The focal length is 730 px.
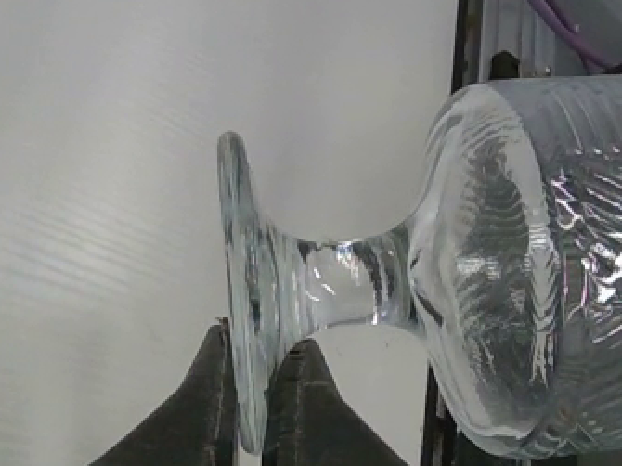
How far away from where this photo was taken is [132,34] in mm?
353

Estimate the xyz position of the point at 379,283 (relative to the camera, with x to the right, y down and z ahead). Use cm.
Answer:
(1.2, 0.9, 12.7)

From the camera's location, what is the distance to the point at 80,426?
0.287m

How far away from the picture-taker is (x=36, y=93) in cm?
31.3

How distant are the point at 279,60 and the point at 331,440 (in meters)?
0.349

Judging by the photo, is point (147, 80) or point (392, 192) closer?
point (147, 80)

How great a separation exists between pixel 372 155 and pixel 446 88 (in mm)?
107

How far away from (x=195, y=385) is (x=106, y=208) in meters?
0.225

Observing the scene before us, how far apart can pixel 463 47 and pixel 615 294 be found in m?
0.469

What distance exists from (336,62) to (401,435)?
223 millimetres

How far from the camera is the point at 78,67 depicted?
0.329 meters

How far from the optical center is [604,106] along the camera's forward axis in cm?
11.8

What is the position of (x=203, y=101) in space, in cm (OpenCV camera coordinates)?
(-5.4, -6.6, 37.1)

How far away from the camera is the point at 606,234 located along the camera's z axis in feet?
0.352

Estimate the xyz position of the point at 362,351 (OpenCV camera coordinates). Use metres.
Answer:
(0.029, 0.066, 0.398)

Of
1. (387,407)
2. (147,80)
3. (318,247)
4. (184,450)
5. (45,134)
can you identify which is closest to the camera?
(184,450)

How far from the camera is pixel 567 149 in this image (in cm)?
11.2

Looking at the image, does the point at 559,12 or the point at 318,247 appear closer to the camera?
the point at 318,247

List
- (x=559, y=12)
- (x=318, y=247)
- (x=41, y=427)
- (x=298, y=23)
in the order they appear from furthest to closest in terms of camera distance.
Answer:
(x=559, y=12) → (x=298, y=23) → (x=41, y=427) → (x=318, y=247)

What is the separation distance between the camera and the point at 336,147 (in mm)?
425

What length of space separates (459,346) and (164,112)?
0.264 metres

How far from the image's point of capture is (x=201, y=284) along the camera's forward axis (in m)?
0.341

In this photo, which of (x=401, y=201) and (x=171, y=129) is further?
(x=401, y=201)
